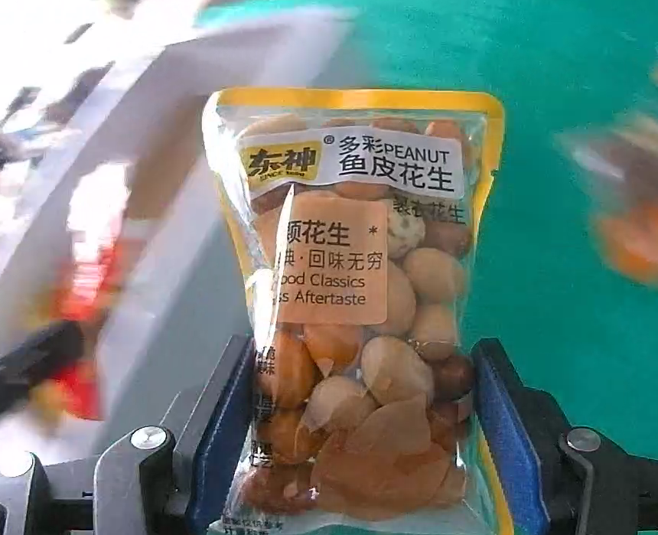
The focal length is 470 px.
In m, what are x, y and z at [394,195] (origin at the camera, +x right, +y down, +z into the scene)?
(0.016, -0.018, 0.116)

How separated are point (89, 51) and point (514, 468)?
116.5 centimetres

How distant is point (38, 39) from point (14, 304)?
1574 millimetres

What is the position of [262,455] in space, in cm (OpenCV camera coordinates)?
(-1.6, 4.6, 10.8)

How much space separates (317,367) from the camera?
4.32 inches

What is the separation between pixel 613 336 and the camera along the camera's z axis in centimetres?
24.8

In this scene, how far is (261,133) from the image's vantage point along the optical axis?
0.414 feet

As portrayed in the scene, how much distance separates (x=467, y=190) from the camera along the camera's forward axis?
122mm

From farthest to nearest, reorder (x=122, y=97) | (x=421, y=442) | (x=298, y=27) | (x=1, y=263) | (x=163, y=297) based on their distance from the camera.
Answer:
(x=122, y=97) → (x=1, y=263) → (x=298, y=27) → (x=163, y=297) → (x=421, y=442)

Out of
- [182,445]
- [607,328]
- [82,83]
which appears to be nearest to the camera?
[182,445]

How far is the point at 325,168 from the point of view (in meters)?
0.118

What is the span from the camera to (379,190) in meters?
0.116

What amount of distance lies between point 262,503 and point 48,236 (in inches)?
20.63

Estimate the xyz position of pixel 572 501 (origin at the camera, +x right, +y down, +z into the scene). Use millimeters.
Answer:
(41, 41, 66)

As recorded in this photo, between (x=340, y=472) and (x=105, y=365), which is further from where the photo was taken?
(x=105, y=365)

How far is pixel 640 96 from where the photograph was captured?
311mm

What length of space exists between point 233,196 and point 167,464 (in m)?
0.073

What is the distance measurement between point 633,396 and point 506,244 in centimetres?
13.7

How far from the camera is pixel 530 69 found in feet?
1.237

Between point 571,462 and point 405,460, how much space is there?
0.042 m

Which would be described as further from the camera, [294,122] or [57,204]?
[57,204]

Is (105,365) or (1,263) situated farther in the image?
(1,263)

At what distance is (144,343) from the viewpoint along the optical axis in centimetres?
27.3
